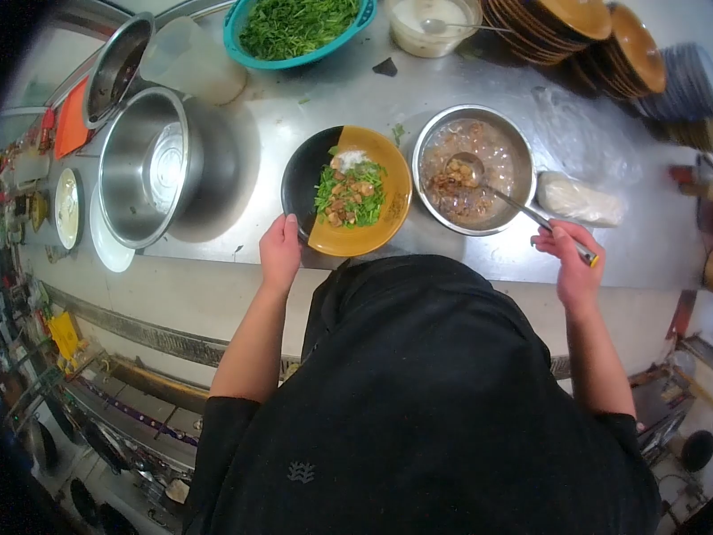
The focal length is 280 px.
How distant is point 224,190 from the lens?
1.727 feet

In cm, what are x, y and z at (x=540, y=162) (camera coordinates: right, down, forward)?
(39.3, -23.1, 46.7)

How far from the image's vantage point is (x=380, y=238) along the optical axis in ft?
1.508

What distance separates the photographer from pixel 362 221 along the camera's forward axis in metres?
0.495

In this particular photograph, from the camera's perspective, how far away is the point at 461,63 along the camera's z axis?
0.421 metres

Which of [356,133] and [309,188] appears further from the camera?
[309,188]

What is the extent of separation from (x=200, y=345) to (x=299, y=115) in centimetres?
168.3

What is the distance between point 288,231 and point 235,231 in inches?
7.05

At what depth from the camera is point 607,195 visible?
16.03 inches

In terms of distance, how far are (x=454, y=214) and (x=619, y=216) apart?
17.78 inches

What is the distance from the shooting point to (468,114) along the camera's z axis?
1.350ft

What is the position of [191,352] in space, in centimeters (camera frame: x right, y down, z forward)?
(-116.8, 58.0, 159.9)

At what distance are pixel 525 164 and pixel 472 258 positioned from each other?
22.9cm

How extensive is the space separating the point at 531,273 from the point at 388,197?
1.240 feet

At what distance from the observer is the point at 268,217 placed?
0.537 m

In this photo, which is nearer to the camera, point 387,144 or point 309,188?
point 387,144

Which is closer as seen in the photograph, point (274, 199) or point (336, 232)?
point (336, 232)

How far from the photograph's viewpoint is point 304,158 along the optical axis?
1.451 feet

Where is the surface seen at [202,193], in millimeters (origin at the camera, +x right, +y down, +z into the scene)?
(-350, -163, 531)

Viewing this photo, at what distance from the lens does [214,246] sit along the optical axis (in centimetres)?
56.5

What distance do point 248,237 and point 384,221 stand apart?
0.959 ft
